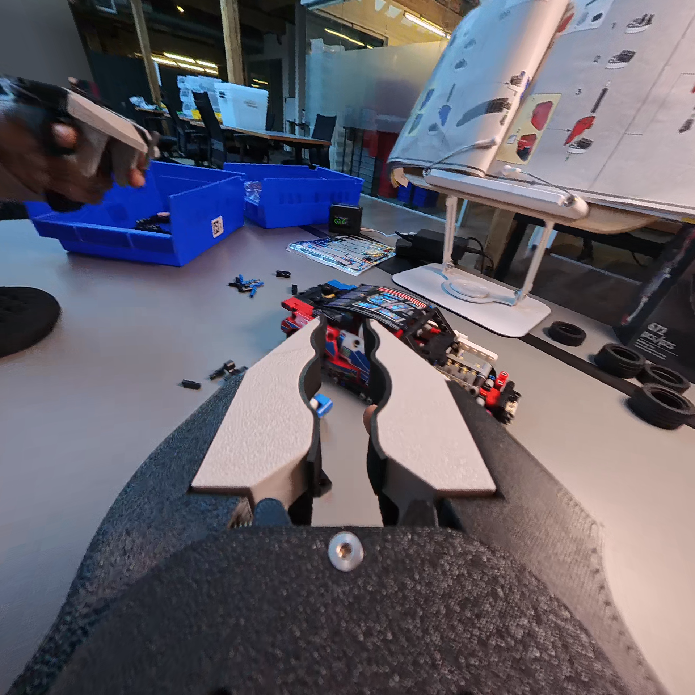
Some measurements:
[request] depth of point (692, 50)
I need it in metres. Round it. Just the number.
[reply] 0.26
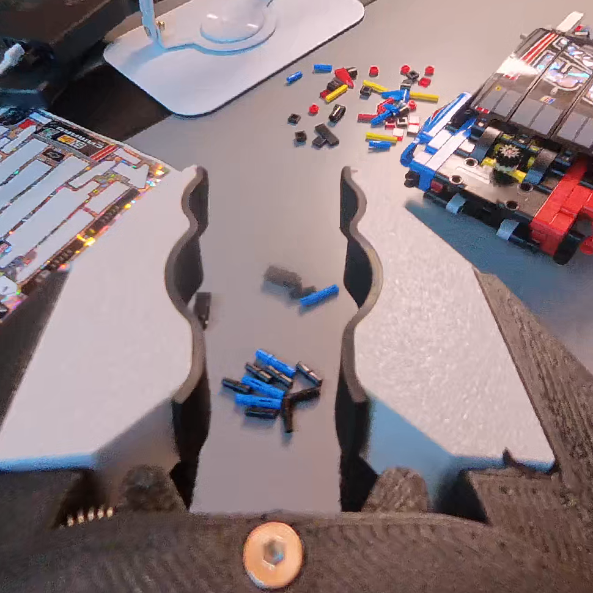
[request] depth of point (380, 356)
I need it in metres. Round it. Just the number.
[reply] 0.08
